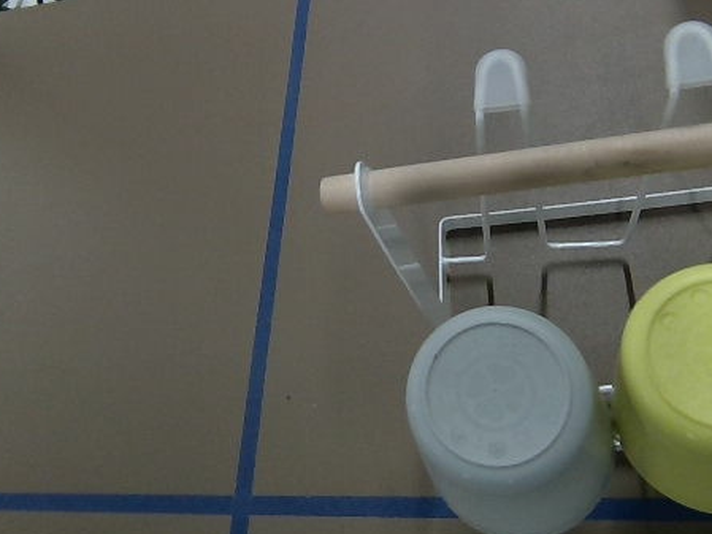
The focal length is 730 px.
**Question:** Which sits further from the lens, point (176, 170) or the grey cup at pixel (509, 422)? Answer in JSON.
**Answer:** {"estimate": "point (176, 170)"}

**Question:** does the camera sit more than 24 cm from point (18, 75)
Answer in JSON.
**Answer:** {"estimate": true}

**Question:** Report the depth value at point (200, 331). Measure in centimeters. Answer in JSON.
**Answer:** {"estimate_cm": 45.0}

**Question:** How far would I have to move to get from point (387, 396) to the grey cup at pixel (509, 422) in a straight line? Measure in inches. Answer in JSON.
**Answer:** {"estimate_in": 7.3}

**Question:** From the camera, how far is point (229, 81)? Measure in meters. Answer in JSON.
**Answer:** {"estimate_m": 0.524}

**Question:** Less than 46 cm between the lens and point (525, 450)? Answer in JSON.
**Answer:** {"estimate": true}

